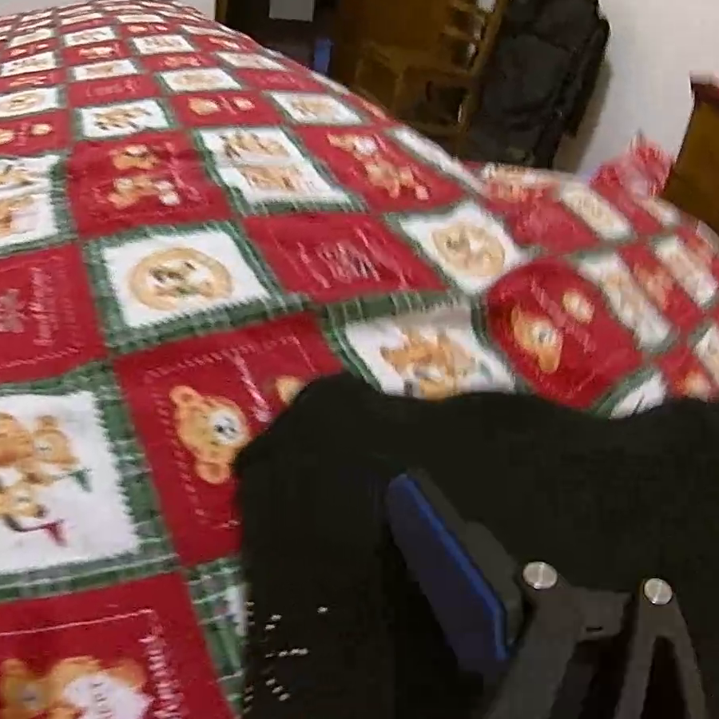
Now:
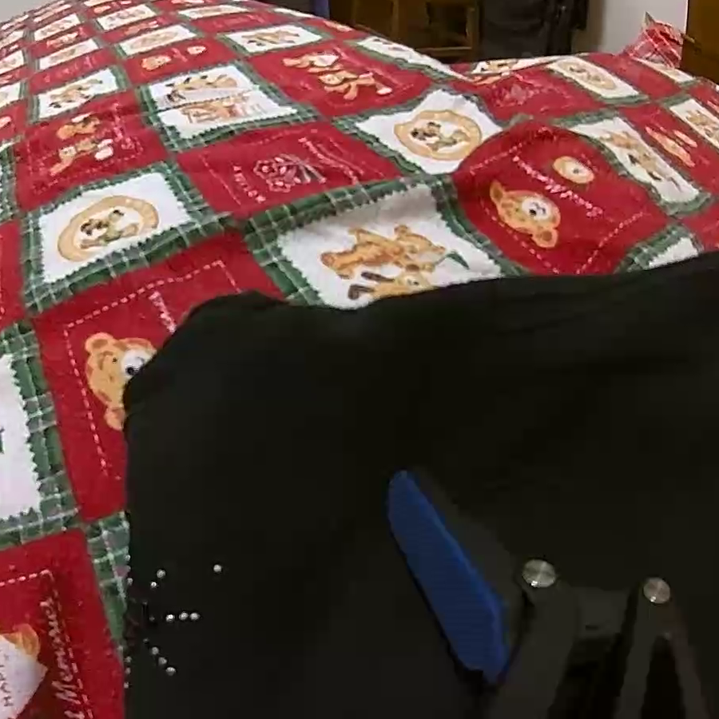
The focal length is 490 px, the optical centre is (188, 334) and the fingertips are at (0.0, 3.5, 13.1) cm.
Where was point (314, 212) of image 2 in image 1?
[378, 309]
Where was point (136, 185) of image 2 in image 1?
[205, 241]
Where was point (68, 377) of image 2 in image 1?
[157, 426]
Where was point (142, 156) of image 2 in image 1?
[208, 212]
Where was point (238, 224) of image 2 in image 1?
[316, 308]
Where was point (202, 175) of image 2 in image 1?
[269, 246]
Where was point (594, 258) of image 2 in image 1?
[583, 386]
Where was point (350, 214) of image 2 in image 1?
[405, 316]
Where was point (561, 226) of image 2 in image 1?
[561, 354]
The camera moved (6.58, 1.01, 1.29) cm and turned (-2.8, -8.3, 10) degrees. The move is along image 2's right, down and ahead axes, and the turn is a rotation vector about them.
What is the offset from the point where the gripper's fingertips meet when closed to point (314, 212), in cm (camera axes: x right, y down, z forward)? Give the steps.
Match in image 1: (378, 309)
Lens distortion: small
With the camera's turn undone = (378, 309) rotated by (2.8, 8.3, -10) degrees = (456, 241)
Shift in x = 456 - 314 = 142 px
Pixels from centre = 456 - 188 = 268 px
Depth = (focal length * move right - pixels from centre * move ahead) / shift = (490 * 6.58 - 268 * 1.29) / 142 = (3224.2 - 345.72) / 142 = 2878.48 / 142 = 20.3 cm
Right of the camera: about 5.4 cm
Down from the camera: about -5.3 cm
From the fingertips = (right, down, depth) - fingertips = (5.4, -5.3, 20.3) - (0.0, 3.5, 13.1) = (5.4, -8.8, 7.2) cm
Between the fingers? no
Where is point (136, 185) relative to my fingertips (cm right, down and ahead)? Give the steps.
Match in image 1: (205, 241)
Lens distortion: small
With the camera's turn undone = (205, 241) rotated by (2.8, 8.3, -10) degrees = (258, 207)
Shift in x = 258 - 136 = 122 px
Pixels from centre = 258 - 188 = 70 px
Depth = (focal length * move right - pixels from centre * move ahead) / shift = (490 * 6.58 - 70 * 1.29) / 122 = (3224.2 - 90.3) / 122 = 3133.9 / 122 = 25.7 cm
Right of the camera: about -2.8 cm
Down from the camera: about -8.1 cm
From the fingertips = (right, down, depth) - fingertips = (-2.8, -8.1, 25.7) - (0.0, 3.5, 13.1) = (-2.8, -11.6, 12.6) cm
Between the fingers? no
